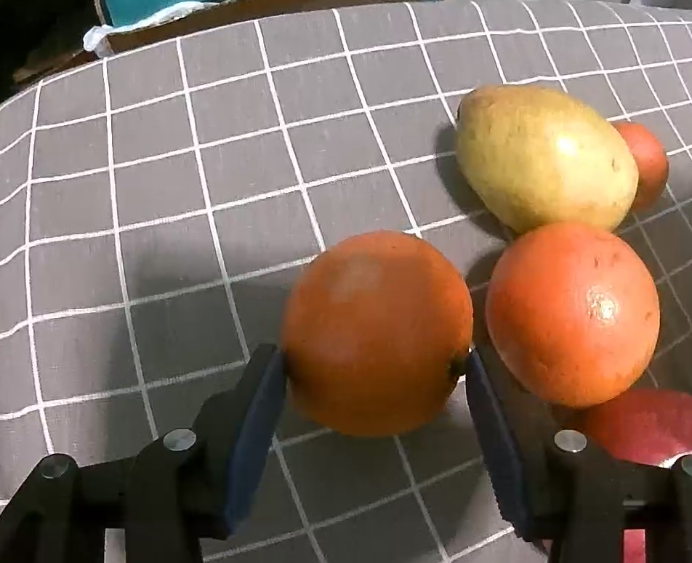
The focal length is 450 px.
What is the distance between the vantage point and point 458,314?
10.9 cm

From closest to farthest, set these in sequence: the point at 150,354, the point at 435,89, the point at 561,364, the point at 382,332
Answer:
the point at 382,332 → the point at 561,364 → the point at 150,354 → the point at 435,89

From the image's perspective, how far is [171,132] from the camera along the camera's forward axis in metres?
0.18

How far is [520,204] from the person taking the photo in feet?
0.50

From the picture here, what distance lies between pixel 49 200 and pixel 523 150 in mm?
193

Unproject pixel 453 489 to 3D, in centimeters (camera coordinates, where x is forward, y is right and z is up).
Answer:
(14.9, 3.8, -7.8)

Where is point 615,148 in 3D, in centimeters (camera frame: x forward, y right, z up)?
(13.9, 10.0, 4.8)

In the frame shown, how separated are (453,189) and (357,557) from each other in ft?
0.52

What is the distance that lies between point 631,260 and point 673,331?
97mm

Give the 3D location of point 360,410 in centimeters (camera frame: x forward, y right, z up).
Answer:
(10.5, 0.3, -3.1)

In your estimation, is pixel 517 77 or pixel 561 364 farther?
pixel 517 77

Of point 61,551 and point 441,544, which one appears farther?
point 441,544

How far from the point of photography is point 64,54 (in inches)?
20.83

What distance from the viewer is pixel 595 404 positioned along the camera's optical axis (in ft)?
0.42

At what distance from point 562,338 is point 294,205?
0.382ft

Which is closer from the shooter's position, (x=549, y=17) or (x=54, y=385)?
(x=54, y=385)

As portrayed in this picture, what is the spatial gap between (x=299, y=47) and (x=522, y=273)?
0.15m

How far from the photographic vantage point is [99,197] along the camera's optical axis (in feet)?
0.55

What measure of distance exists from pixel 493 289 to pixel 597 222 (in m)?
0.05

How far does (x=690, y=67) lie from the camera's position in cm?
23.1

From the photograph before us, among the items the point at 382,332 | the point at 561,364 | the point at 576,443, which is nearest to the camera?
the point at 576,443

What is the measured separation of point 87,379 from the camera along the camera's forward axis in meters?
0.14

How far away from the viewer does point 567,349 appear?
0.392 ft
